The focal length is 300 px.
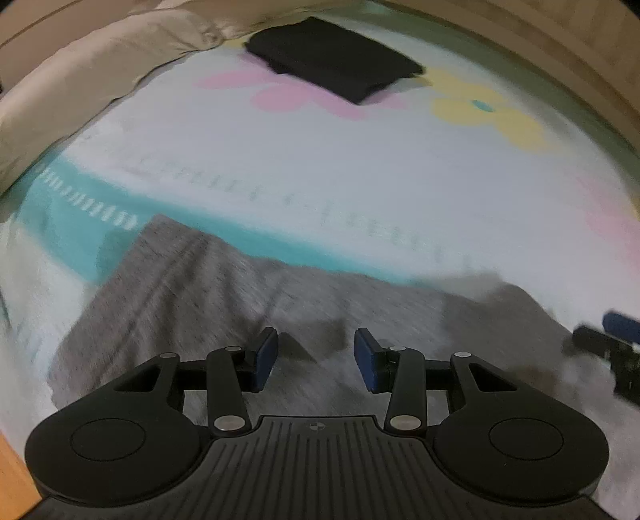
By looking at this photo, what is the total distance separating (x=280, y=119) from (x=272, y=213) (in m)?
0.14

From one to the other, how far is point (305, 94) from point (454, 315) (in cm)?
33.0

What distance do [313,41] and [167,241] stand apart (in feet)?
1.35

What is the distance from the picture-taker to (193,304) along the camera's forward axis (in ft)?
0.49

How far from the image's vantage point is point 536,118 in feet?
1.52

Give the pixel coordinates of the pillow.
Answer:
(80, 80)

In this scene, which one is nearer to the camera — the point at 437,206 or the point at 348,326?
the point at 348,326

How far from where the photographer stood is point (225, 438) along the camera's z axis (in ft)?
0.18

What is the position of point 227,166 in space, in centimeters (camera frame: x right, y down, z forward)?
(-8.6, -9.9, 26.6)

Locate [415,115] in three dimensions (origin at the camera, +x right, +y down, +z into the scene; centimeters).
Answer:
(13.4, -21.3, 35.6)

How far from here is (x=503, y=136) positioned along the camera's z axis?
1.235ft

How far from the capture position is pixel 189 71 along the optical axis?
0.37 m

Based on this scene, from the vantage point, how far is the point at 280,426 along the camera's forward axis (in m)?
0.06

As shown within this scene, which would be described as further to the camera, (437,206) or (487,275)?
(437,206)

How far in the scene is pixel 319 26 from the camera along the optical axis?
411mm

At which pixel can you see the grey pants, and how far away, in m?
(192, 296), 0.153 m

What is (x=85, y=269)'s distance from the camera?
195 mm

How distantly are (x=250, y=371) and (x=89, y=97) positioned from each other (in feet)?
1.46

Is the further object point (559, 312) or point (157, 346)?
point (559, 312)
